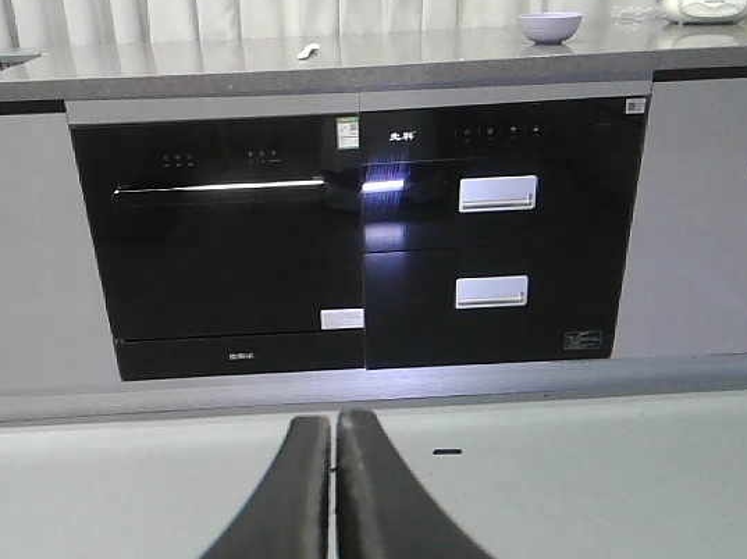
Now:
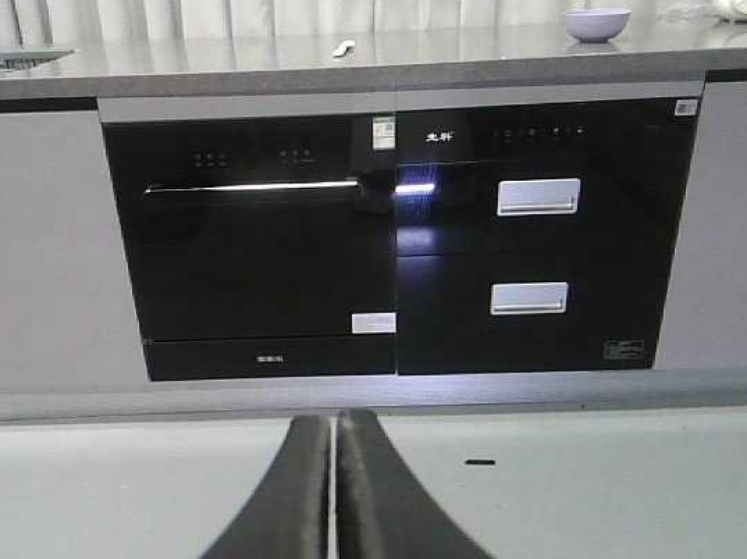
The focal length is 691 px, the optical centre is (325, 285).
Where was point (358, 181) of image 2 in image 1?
[324, 180]
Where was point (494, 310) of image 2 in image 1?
[459, 304]
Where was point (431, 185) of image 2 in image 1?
[397, 183]
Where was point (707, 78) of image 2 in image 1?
[654, 78]
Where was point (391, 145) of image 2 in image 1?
[355, 144]
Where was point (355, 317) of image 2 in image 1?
[324, 313]
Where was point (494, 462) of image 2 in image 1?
[460, 451]
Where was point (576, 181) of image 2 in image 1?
[533, 178]
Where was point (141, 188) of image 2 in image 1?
[110, 189]
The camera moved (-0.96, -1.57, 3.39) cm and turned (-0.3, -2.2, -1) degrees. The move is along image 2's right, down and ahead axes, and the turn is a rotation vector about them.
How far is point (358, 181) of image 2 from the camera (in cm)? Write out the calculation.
In image 1: (324, 180)
Lens distortion: small
Corrected for the turn = (324, 180) rotated by (0.3, 2.2, 1) degrees = (352, 176)
Disparity in x = 352 - 358 = -6 px, too small to triangulate
Depth ≈ 140.5 cm
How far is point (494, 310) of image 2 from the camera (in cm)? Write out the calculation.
In image 1: (459, 304)
Lens distortion: small
Corrected for the turn = (459, 304) rotated by (0.3, 2.2, 1) degrees = (486, 303)
Disparity in x = 486 - 494 = -8 px, too small to triangulate
Depth ≈ 153.4 cm
